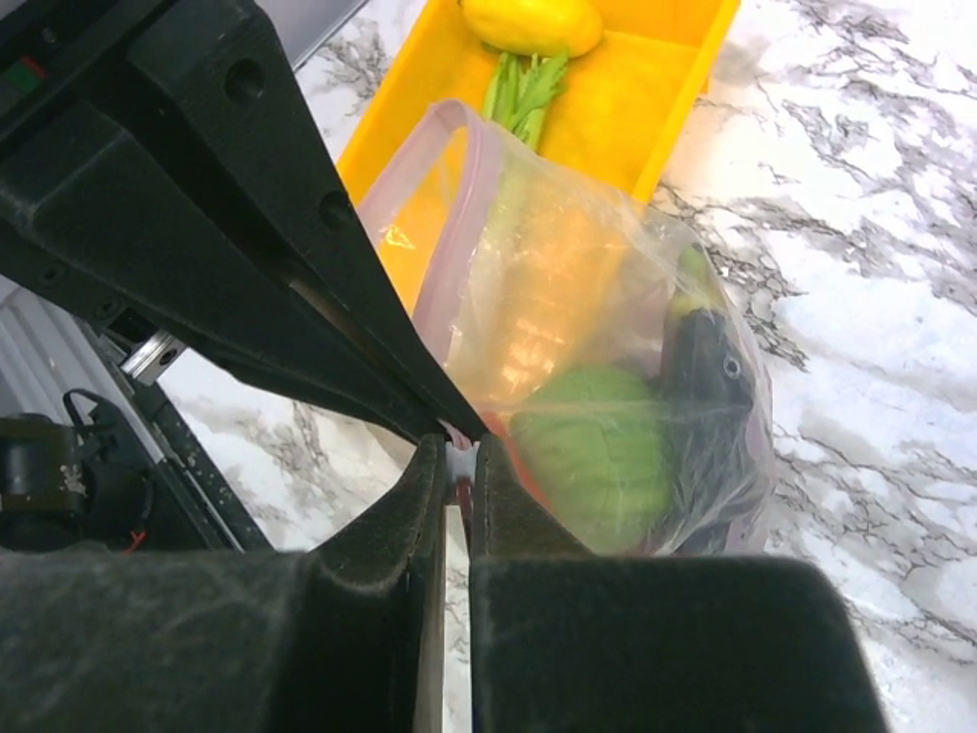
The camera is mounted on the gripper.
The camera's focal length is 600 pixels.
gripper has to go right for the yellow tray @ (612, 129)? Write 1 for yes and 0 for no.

1

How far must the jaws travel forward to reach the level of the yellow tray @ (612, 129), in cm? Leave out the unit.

39.2

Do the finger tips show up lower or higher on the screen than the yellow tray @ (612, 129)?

lower

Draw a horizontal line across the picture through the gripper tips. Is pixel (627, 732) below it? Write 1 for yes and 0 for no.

1

